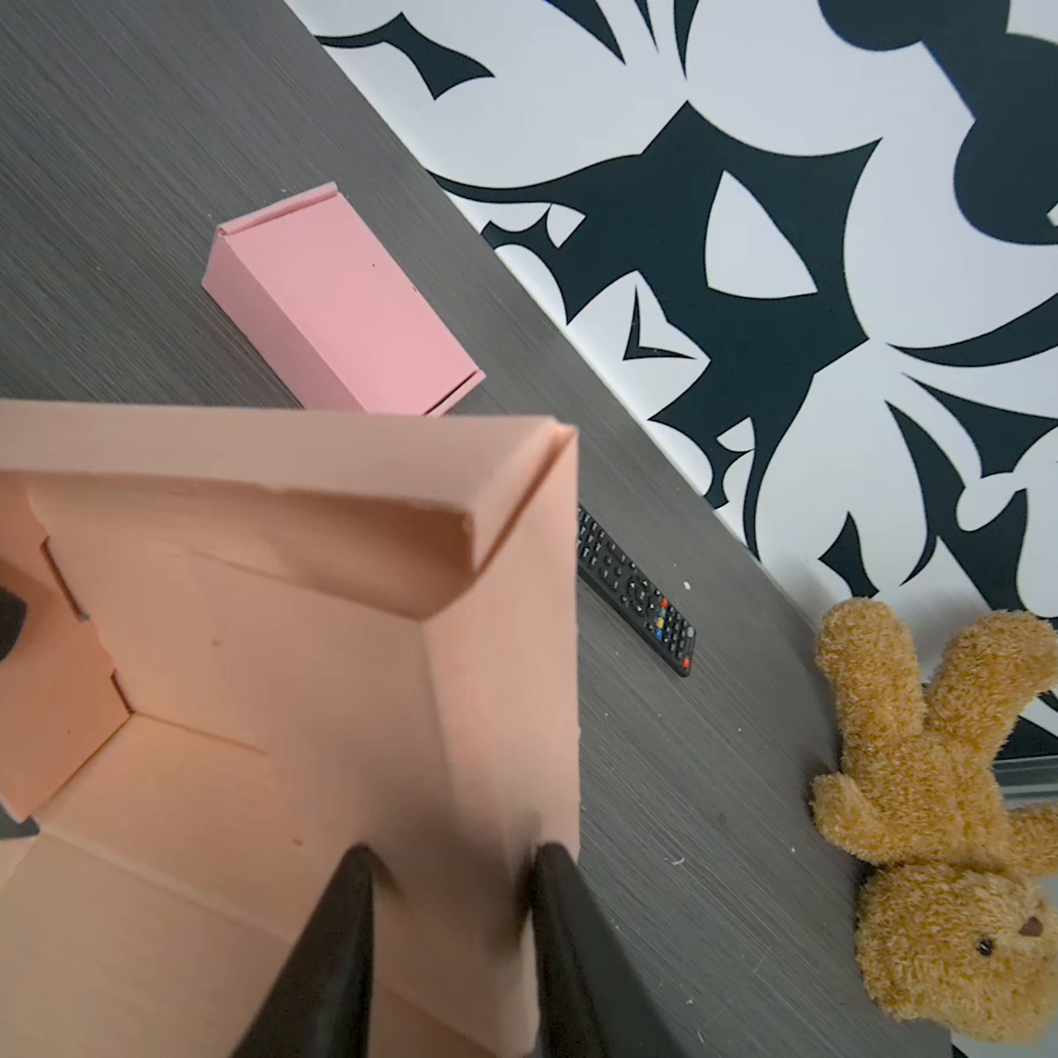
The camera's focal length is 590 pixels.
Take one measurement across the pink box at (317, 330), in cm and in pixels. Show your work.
True size ≈ 10.8 cm
Endpoints: (272, 366), (398, 266)
Apparent size = sqrt((398 - 272)^2 + (366 - 266)^2) = 161 px
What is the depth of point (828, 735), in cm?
55.9
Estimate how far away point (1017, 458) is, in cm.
48.6
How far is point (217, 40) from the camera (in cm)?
45.0
